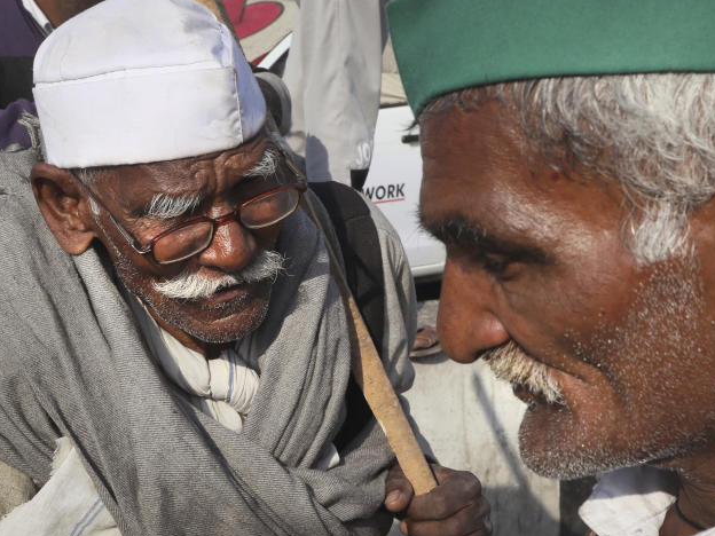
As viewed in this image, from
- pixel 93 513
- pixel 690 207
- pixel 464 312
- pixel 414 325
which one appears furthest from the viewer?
pixel 414 325

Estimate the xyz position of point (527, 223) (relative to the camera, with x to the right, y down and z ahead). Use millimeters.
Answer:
(210, -55, 1178)

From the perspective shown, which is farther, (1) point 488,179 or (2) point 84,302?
(2) point 84,302

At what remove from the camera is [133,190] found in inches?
78.9

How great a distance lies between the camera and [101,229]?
2057mm

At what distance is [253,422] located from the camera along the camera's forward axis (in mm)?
2120

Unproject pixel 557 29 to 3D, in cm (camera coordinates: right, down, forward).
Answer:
(23, -28, 111)

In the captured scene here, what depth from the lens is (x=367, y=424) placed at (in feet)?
7.86

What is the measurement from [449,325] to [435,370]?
8.48 feet

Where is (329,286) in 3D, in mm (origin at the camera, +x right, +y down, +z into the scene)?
(-68, 45, 2292)

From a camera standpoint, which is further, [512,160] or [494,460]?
[494,460]

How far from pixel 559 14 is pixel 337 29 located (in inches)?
121

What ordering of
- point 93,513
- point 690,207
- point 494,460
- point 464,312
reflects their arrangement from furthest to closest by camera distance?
point 494,460, point 93,513, point 464,312, point 690,207

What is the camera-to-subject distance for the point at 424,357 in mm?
3890

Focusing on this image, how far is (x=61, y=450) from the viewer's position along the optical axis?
196 cm

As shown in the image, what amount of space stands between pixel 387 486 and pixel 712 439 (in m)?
1.17

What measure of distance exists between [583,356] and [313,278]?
1.11 meters

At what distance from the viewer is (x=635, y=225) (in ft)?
3.69

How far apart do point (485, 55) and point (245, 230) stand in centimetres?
103

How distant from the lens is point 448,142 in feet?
4.08

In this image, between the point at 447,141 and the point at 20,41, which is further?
the point at 20,41

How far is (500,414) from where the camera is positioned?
395cm

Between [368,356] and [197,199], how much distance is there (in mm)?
581
